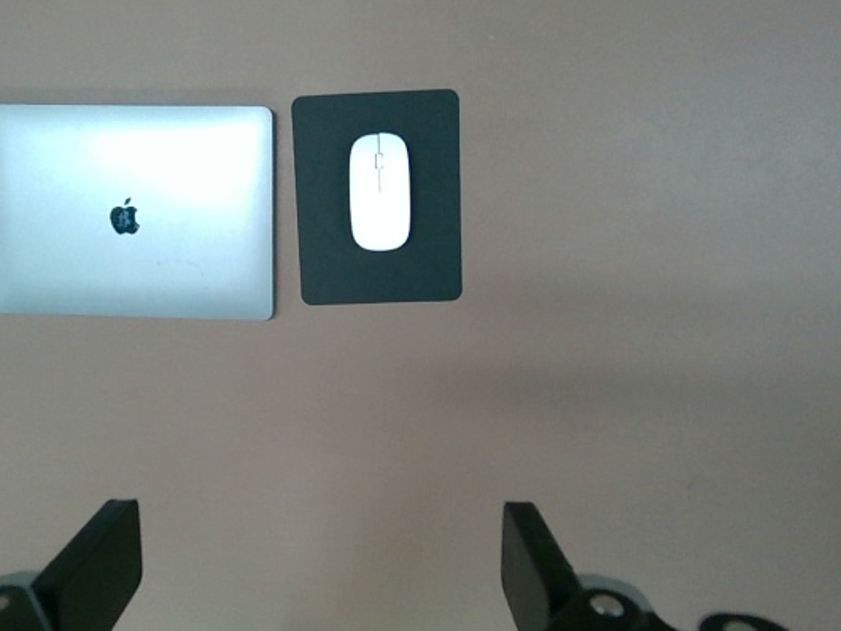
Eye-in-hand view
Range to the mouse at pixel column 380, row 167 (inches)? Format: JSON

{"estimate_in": 23.8}

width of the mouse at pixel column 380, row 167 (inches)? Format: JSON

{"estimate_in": 2.3}

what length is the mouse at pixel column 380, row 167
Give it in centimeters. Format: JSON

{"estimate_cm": 11.5}

